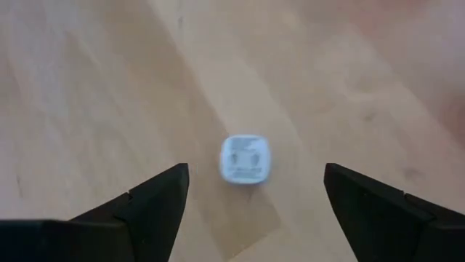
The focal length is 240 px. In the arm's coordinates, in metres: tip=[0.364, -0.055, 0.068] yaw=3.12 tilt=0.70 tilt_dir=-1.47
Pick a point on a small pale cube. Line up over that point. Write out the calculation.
Small pale cube: at (246, 158)
Going straight down, the gripper lands at: (258, 188)
Gap right in the picture: about -0.007 m
Gap up in the picture: about 0.020 m
Picture right, in the arm's axes = (cos(yaw), sin(yaw)) = (cos(3.12), sin(3.12)) = (-1.000, 0.022)
Picture up, in the arm's axes = (-sin(yaw), cos(yaw)) = (-0.022, -1.000)
Move = gap right * picture right + gap up * picture up = -0.007 * (-1.000, 0.022) + 0.020 * (-0.022, -1.000) = (0.007, -0.020) m
Target = tip + move = (0.364, -0.055) + (0.007, -0.020) = (0.371, -0.075) m
Length of the move = sqrt(0.007^2 + (-0.020)^2) = 0.021 m
Already lined up (within 0.02 m)? 0.021 >= 0.02, so no
